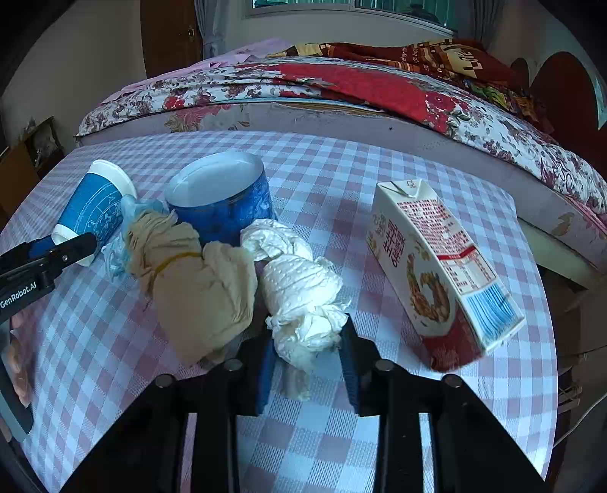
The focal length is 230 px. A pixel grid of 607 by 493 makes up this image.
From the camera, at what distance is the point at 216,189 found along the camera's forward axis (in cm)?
12.9

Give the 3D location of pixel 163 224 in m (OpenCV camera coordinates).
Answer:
(-0.080, -0.021, 0.112)

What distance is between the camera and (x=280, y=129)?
347mm

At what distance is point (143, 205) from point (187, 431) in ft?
0.476

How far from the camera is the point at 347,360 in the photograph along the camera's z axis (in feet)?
0.289

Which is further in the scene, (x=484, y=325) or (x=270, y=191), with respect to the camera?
(x=270, y=191)

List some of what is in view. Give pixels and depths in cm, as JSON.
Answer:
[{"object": "tan tied bag", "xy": [197, 288], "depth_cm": 9.8}, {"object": "crumpled white tissue wad", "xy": [299, 288], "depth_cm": 9.7}, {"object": "red-and-white carton", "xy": [433, 265], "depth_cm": 9.5}]

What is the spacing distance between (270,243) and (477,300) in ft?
0.328

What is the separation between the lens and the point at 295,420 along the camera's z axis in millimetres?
95

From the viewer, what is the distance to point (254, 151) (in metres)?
0.256

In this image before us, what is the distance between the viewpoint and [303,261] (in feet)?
0.352

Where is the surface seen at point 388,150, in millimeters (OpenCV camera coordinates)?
(105, -141, 260)

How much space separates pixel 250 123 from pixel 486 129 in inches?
15.82

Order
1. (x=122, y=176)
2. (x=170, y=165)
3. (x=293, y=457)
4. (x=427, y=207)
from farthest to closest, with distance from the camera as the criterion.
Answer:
1. (x=170, y=165)
2. (x=122, y=176)
3. (x=427, y=207)
4. (x=293, y=457)

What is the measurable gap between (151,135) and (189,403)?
0.486 metres

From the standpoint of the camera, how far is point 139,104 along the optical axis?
1.133 feet

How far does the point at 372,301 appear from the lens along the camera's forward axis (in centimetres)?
13.6

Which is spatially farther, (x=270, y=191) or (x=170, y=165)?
(x=170, y=165)
